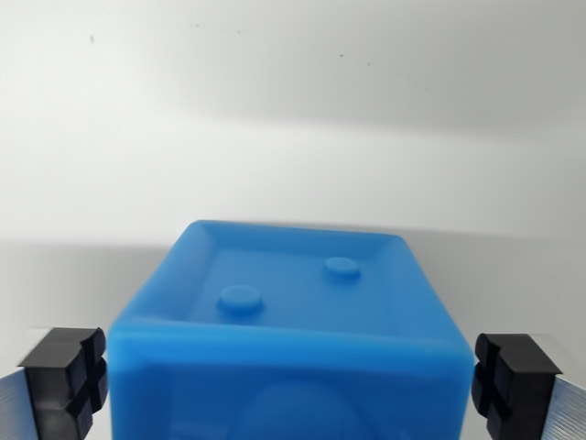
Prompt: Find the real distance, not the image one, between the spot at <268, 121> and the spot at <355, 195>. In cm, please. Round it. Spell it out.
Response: Three centimetres.

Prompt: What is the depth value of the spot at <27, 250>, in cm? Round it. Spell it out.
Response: Twelve centimetres.

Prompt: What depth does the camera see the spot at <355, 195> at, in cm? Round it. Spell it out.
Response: Eleven centimetres.

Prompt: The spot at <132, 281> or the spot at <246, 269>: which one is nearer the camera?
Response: The spot at <246, 269>.

